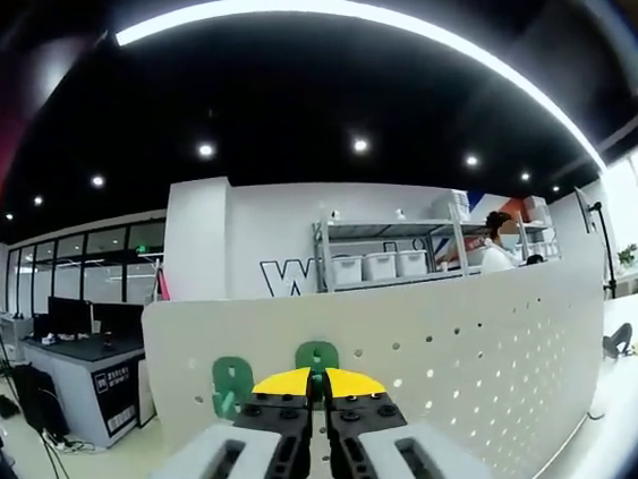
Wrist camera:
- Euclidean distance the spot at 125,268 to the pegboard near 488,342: 395 cm
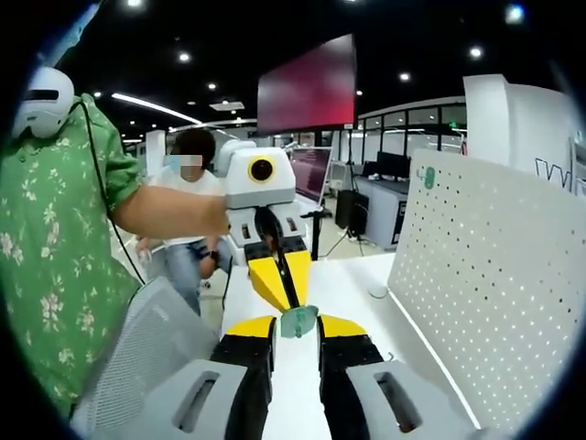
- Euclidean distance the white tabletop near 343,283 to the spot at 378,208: 202 cm
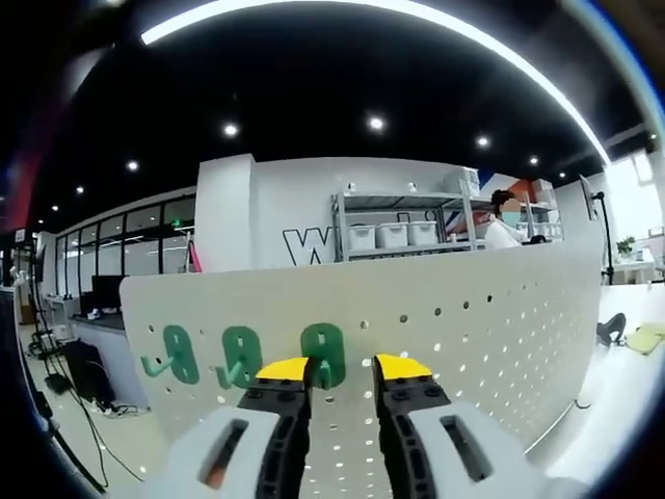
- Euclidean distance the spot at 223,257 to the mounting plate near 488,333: 246 cm
